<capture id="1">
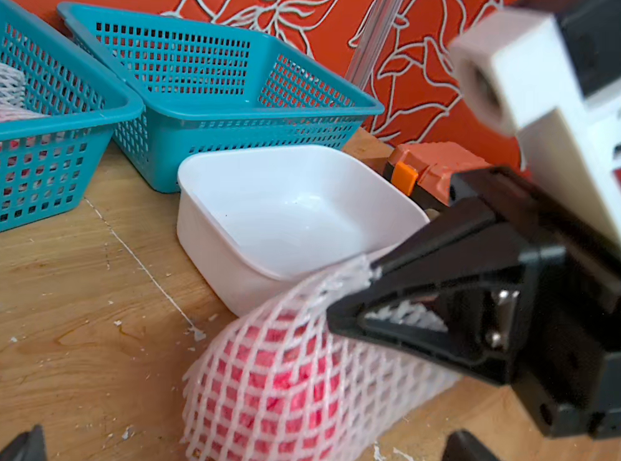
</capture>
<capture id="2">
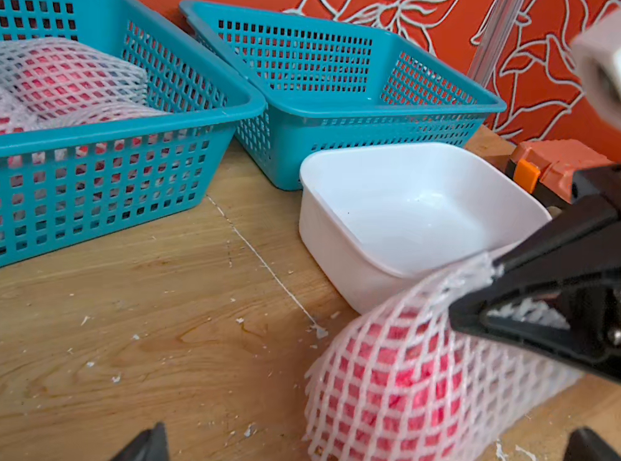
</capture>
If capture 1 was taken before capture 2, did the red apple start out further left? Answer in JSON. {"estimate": "yes"}
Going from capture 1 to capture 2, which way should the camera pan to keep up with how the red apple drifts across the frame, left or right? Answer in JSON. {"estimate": "right"}
